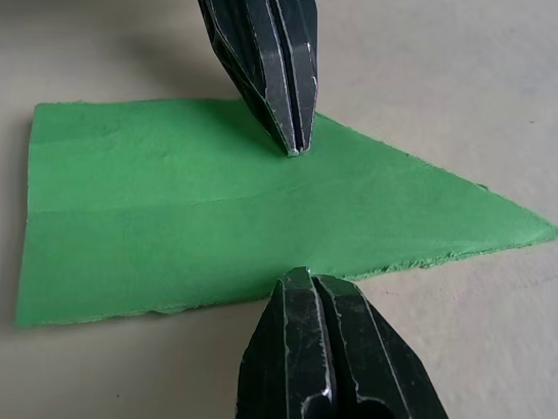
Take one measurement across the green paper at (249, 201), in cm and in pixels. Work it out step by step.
Actual span ≈ 12.8 cm
Edges: (28, 215), (480, 187)
Apparent span = √((480 − 28)² + (215 − 187)²) = 453 px
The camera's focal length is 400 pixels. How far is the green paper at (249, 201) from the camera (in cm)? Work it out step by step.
Depth = focal length × actual span ÷ apparent span = 400 × 12.8 ÷ 453 = 11.3 cm
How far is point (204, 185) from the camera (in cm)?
11.8
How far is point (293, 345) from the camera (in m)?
0.065
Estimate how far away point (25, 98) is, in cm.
13.0
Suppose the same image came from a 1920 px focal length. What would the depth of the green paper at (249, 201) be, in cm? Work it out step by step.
Depth = focal length × actual span ÷ apparent span = 1920 × 12.8 ÷ 453 = 54.3 cm
